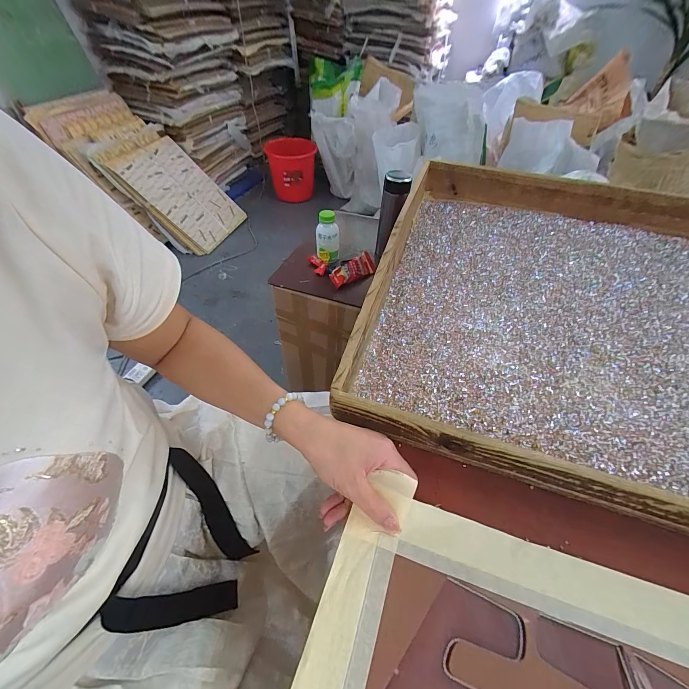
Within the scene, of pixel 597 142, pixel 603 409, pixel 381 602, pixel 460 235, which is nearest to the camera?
pixel 381 602

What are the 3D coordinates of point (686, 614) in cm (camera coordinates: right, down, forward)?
(28.0, 22.0, 25.9)

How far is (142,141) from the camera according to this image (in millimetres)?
1576

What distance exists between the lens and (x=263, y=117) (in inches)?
92.87

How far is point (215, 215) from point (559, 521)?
6.531ft

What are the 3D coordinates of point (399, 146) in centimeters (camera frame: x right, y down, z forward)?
(29.3, -105.0, 168.2)

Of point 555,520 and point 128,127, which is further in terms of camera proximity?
point 128,127

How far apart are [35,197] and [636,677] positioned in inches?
20.09

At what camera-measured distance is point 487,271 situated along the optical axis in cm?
54.6

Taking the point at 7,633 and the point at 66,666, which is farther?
the point at 66,666

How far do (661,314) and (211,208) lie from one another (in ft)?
6.385

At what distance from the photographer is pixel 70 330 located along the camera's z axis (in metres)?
0.193

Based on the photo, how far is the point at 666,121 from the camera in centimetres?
102.8

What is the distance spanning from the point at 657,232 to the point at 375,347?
0.635 meters

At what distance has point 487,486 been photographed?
0.328 metres

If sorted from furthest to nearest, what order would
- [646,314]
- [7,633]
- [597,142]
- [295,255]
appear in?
[597,142], [295,255], [646,314], [7,633]

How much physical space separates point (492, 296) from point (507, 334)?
0.081m

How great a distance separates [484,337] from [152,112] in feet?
6.801

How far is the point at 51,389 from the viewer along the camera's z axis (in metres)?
0.187

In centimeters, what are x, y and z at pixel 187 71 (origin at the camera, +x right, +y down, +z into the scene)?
(-82.6, -143.2, 166.3)

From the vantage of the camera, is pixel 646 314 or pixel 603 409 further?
pixel 646 314

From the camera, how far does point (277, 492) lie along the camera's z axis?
44.5 cm

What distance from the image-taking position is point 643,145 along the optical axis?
1126mm
